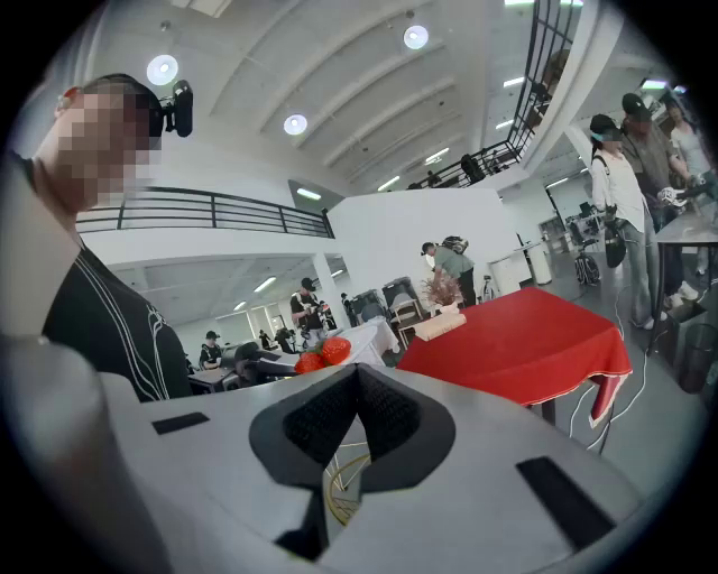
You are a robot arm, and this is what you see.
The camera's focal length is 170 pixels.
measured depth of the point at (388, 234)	3.81 m
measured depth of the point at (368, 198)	4.05 m
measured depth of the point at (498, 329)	0.50 m
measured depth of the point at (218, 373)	0.20 m
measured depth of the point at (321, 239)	4.10 m
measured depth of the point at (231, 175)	2.64 m
